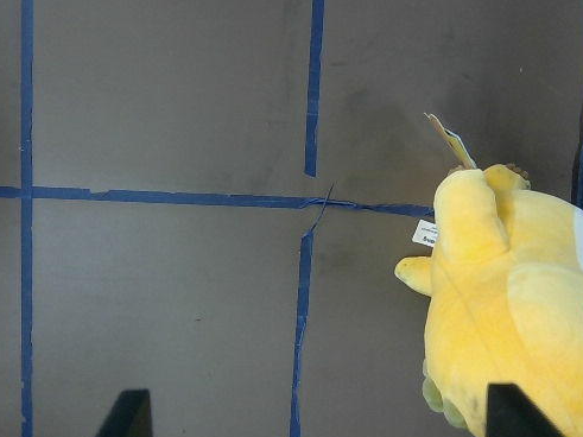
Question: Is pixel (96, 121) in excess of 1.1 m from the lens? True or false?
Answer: false

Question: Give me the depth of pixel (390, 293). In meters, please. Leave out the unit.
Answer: 0.490

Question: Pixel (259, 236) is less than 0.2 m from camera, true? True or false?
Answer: false

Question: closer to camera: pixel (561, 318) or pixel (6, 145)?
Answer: pixel (561, 318)

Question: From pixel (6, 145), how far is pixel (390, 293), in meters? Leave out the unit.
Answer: 0.353

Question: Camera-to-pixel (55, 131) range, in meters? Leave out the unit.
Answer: 0.458

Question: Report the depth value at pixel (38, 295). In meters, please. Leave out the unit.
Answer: 0.477

